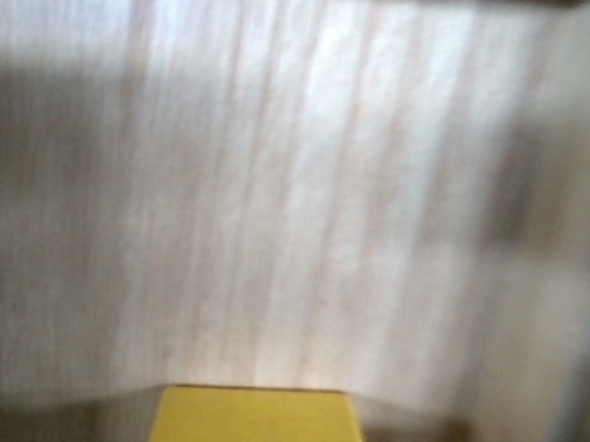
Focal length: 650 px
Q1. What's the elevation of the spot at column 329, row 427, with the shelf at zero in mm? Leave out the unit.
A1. 17

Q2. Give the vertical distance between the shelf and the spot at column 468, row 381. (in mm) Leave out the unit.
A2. 0

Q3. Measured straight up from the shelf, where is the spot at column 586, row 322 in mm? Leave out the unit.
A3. 27

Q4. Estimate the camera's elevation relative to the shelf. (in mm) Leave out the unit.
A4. 154

